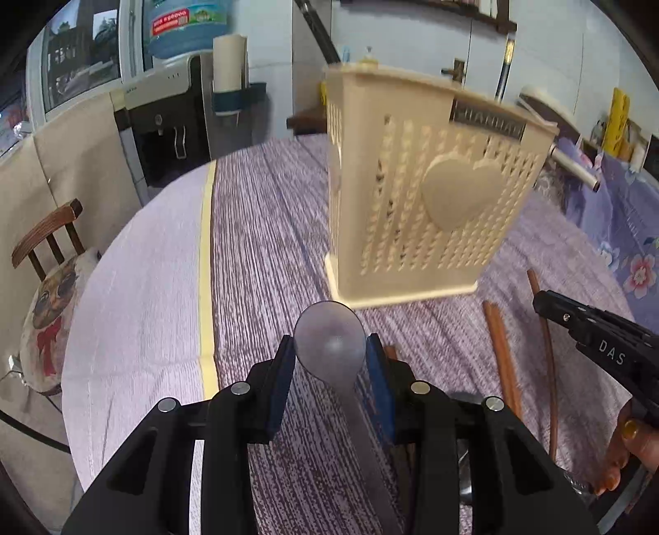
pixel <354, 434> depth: 4.9 inches
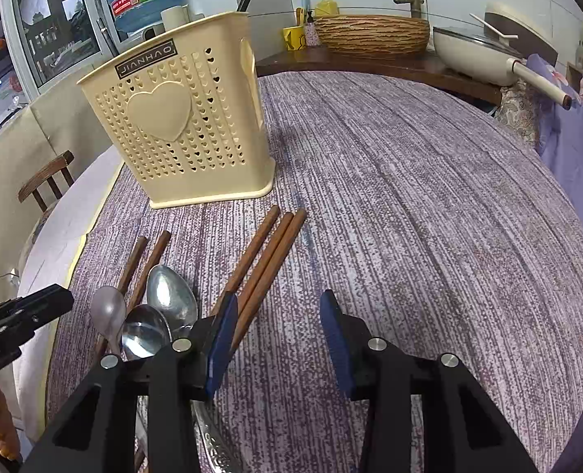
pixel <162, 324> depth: 5.1 inches
